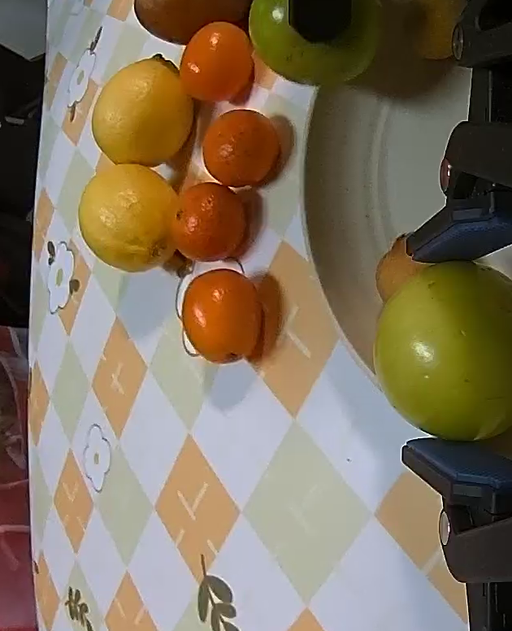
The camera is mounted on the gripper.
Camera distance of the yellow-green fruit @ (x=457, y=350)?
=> 5.1in
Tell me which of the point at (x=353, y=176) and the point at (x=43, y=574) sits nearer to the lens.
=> the point at (x=353, y=176)
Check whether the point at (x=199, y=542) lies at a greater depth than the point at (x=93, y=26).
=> nope
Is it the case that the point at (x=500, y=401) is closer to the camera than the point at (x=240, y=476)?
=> yep
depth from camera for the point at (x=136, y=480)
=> 13.6in
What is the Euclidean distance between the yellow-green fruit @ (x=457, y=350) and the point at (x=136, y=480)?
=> 10.2in
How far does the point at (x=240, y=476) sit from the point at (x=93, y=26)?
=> 17.0in
